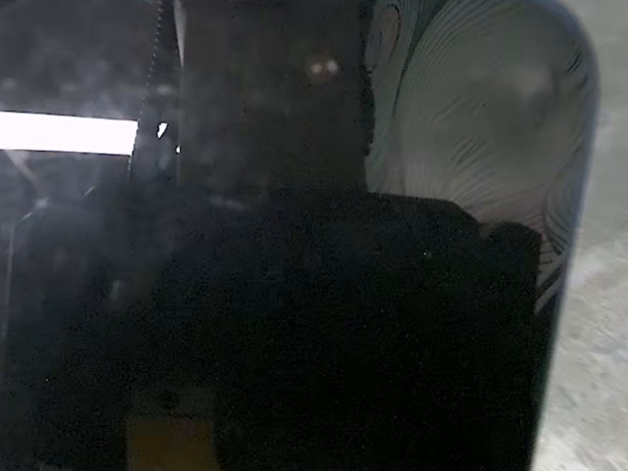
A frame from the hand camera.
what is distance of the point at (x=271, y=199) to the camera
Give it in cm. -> 6.9 centimetres
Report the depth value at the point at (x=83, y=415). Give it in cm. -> 7.8 centimetres
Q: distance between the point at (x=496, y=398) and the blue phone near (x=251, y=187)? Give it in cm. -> 3.7 centimetres
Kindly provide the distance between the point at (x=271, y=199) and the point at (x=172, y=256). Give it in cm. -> 1.3 centimetres
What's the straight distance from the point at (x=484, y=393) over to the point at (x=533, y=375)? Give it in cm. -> 0.6 centimetres
